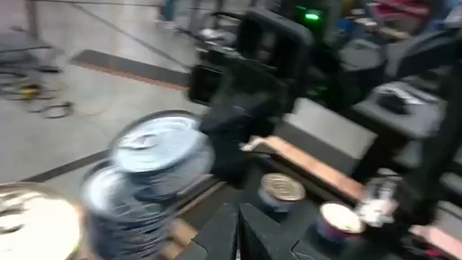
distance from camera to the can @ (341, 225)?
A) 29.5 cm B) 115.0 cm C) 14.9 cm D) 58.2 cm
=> D
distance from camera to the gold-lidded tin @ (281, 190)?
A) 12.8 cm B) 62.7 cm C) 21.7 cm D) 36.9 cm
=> B
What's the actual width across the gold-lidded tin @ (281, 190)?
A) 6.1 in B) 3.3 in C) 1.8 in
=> B
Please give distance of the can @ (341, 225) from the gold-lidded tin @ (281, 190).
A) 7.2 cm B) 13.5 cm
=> B
